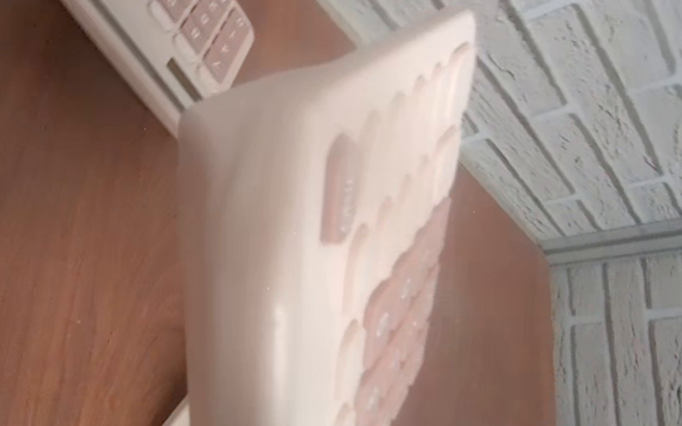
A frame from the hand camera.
Need depth of the spot at (128, 42) from the camera.
a: 9.8 centimeters b: 17.0 centimeters c: 51.0 centimeters d: 29.4 centimeters
d: 29.4 centimeters
Tell me how far it is between the spot at (435, 208) and the calculator at pixel (265, 310).
a: 21.3 centimeters b: 11.6 centimeters
b: 11.6 centimeters
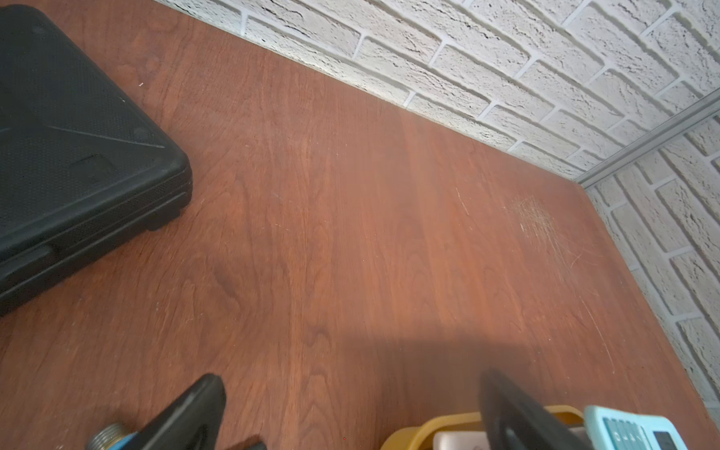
Need depth of the black moulded case at pixel (57, 144) from the camera.
a: 8.4 centimeters b: 17.8 centimeters
b: 17.8 centimeters
Tell me how far it is between the black moulded case at pixel (57, 144) and the spot at (204, 141).
a: 13.0 centimeters b: 25.7 centimeters c: 50.7 centimeters d: 6.6 centimeters
a: 13.0 centimeters
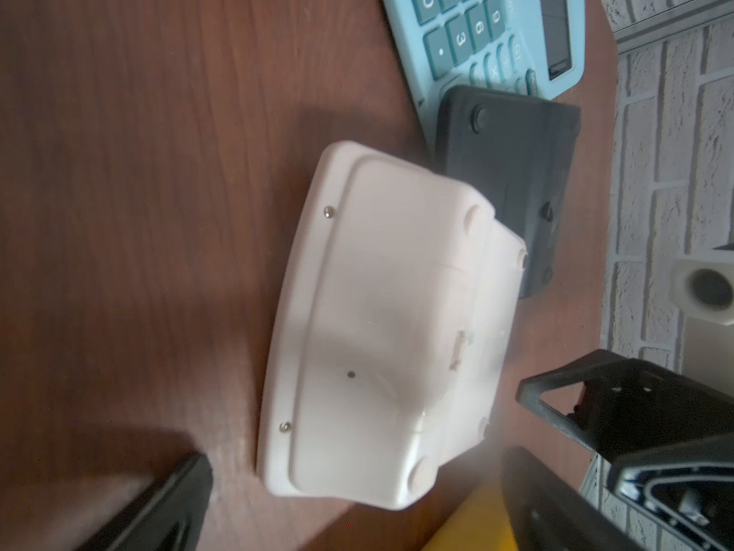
Need depth of the teal calculator at pixel (487, 42) from the camera.
a: 8.4 centimeters b: 11.9 centimeters c: 16.8 centimeters d: 23.8 centimeters
c: 16.8 centimeters
Tell me how far it is between the teal calculator at pixel (487, 42) and the spot at (26, 337).
a: 21.6 centimeters b: 11.1 centimeters
a: 21.6 centimeters
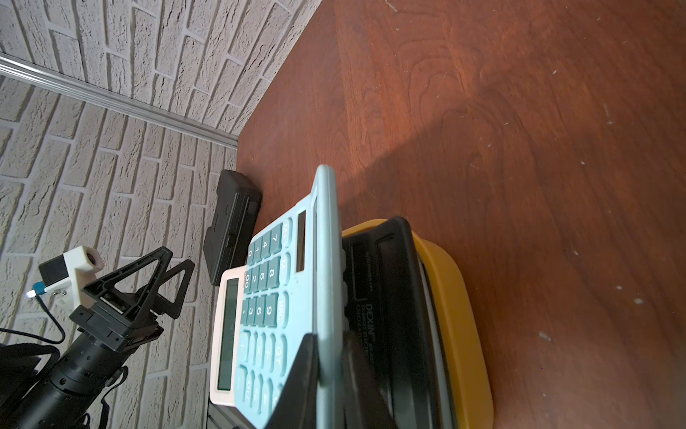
Need depth of the spot at (281, 380) from the camera.
a: 29.9 centimeters b: 11.9 centimeters c: 18.9 centimeters
b: 11.9 centimeters
Tell me how far it is between the box at pixel (456, 297) and the spot at (573, 207).
a: 20.6 centimeters b: 31.9 centimeters c: 8.6 centimeters d: 13.3 centimeters
c: 8.6 centimeters
